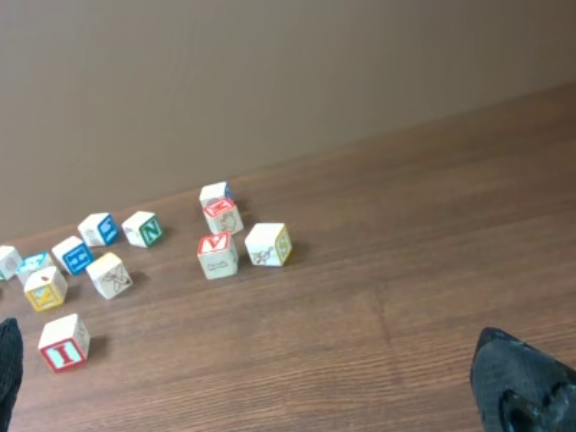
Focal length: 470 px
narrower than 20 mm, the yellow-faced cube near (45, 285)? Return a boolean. false
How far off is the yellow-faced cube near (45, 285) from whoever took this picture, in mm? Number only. 476
